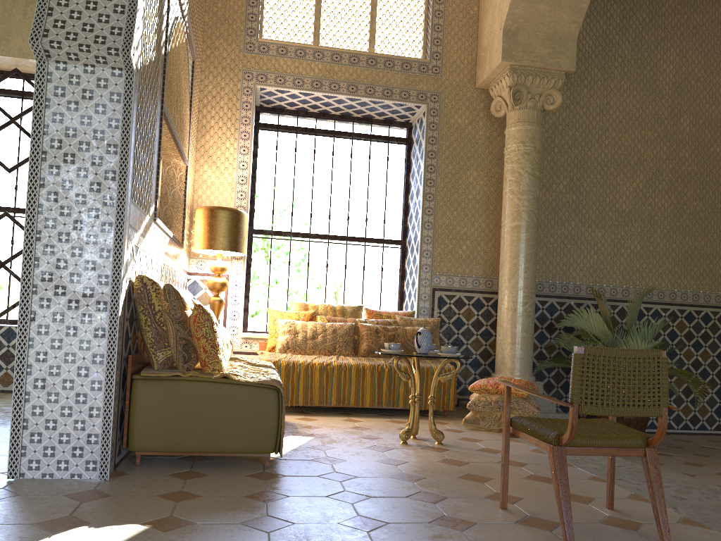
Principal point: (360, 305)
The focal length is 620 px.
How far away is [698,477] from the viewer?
7.58 meters

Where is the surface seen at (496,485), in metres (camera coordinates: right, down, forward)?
(1.12, 1.48, 5.13)

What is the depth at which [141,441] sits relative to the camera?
506 cm

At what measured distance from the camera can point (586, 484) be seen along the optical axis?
5.32m

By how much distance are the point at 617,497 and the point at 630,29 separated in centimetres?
923

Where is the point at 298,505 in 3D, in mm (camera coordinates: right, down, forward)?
(-428, 1374, 4285)

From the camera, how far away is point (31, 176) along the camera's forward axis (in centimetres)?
459

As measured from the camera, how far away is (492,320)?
1046cm

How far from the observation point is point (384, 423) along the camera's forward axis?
815cm

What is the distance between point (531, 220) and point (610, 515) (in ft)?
19.6

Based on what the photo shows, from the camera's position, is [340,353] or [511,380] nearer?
[511,380]

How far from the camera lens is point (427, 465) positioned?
573cm

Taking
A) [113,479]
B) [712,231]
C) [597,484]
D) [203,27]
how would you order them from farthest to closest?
[712,231] → [203,27] → [597,484] → [113,479]

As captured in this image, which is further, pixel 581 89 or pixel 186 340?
pixel 581 89

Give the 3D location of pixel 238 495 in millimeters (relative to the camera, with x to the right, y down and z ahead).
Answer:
(-873, 1358, 4454)

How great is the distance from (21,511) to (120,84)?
3089mm

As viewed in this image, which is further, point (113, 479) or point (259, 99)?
point (259, 99)

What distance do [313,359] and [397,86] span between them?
4796 millimetres

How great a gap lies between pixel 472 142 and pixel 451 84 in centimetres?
103

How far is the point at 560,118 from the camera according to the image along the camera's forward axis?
10.8 m

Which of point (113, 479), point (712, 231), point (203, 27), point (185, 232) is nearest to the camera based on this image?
point (113, 479)

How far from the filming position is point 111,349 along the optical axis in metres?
4.66

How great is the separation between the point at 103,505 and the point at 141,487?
1.59ft
